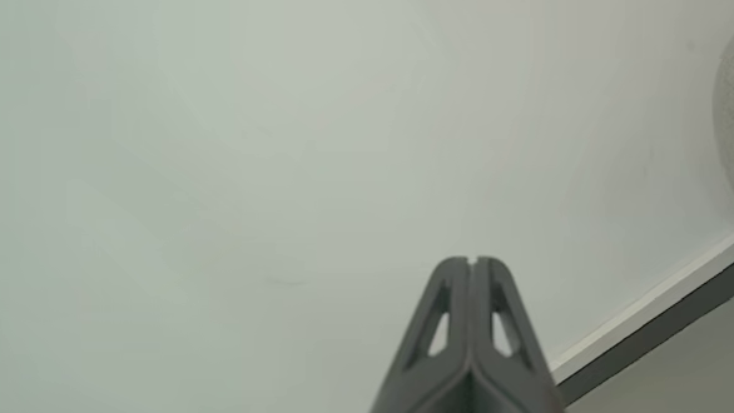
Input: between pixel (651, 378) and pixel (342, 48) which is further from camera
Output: pixel (651, 378)
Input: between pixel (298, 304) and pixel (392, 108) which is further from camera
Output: pixel (298, 304)
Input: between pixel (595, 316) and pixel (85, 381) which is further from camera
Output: pixel (85, 381)
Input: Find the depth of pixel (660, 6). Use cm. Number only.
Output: 50.9
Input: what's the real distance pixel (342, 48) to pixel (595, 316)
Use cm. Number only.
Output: 40.3
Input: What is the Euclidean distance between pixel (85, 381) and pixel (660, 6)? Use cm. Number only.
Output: 75.2
